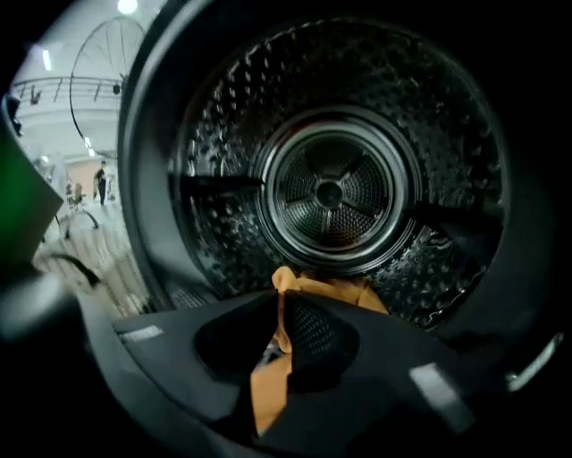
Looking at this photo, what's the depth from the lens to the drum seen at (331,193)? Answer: 449 mm.
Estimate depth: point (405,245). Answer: 324 mm.
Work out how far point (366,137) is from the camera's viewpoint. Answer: 340 mm.
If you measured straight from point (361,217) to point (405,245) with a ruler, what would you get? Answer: 165 mm.
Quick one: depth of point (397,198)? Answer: 340 mm.
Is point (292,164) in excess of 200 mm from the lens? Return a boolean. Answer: True
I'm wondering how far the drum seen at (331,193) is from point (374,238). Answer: 211 mm.
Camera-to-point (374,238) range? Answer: 400 mm.
